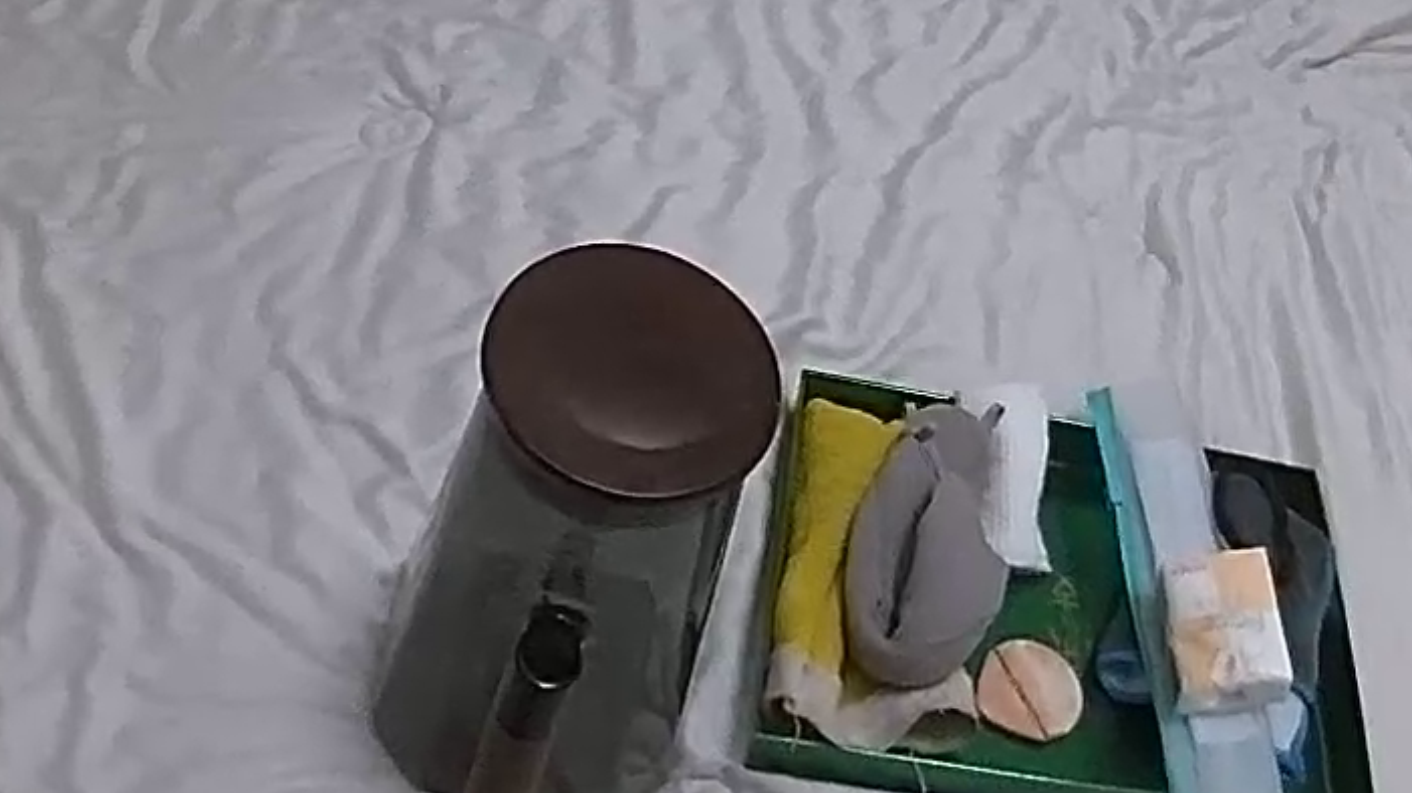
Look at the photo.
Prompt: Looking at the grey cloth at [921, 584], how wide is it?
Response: 7 centimetres.

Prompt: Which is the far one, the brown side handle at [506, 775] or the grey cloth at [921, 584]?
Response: The grey cloth.

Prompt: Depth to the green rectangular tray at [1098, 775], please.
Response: 57 centimetres.

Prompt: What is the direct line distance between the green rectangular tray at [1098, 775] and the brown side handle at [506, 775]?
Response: 30 centimetres.

